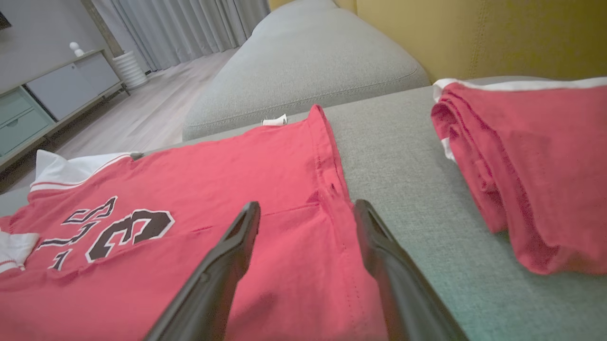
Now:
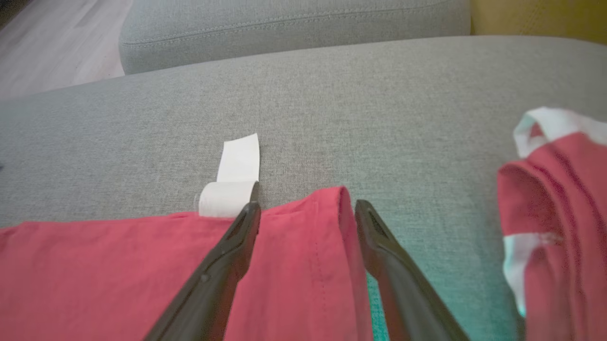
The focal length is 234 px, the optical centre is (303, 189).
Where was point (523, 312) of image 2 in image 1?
[455, 161]
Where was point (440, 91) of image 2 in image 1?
[405, 108]
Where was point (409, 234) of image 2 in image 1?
[395, 165]
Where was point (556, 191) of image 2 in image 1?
[449, 103]
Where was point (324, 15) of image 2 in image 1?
[327, 94]
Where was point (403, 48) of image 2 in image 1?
[380, 97]
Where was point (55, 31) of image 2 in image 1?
[111, 139]
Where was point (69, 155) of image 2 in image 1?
[172, 169]
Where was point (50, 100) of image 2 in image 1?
[146, 152]
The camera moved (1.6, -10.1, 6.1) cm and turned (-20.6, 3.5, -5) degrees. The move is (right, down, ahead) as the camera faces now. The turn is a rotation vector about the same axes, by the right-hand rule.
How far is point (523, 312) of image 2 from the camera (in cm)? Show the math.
Same point in image 1: (455, 161)
Lens distortion: too large to triangulate
Depth ≈ 7.3 cm
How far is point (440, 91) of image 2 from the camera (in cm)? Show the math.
Same point in image 1: (405, 108)
Lens distortion: small
Without the rotation = (405, 108) rotated by (20.6, -3.5, 5) degrees = (420, 11)
Shift in y = 11 - 91 = -80 px
Pixels from centre = 11 - 189 = -178 px
Depth = (focal length · move down - pixels from centre · move ahead) / shift = (234 · (-10.1) - (-178) · 6.1) / (-80) = (-2363.4 - (-1085.8)) / (-80) = -1277.6 / (-80) = 16.0 cm
